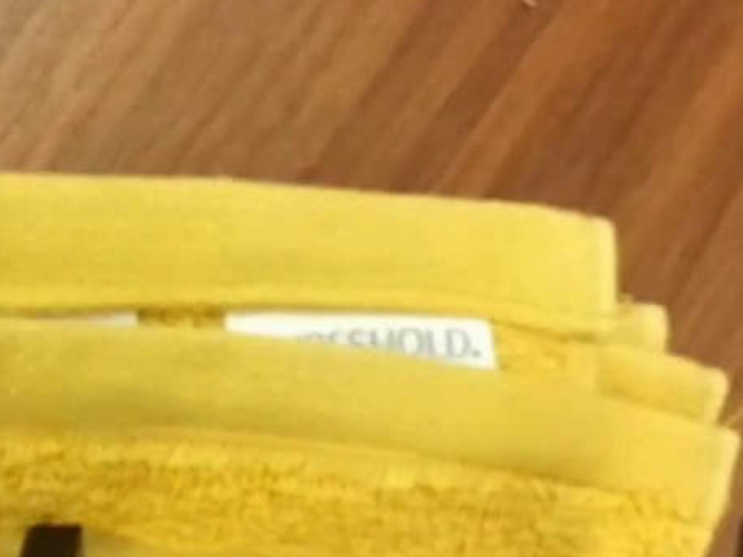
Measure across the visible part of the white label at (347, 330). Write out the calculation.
Physical size ≈ 3.9 cm
Edges: (226, 318), (493, 345)
Size in the image = √((493 − 226)² + (345 − 318)²) = 268 px
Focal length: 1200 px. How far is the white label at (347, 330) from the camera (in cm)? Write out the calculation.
Depth = focal length × physical size / size in the image = 1200 × 3.9 / 268 = 17.5 cm
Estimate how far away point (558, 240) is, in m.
0.175
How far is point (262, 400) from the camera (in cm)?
16.2
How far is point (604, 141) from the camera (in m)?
0.203
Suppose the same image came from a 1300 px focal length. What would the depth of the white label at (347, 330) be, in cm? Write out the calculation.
Depth = focal length × physical size / size in the image = 1300 × 3.9 / 268 = 18.9 cm
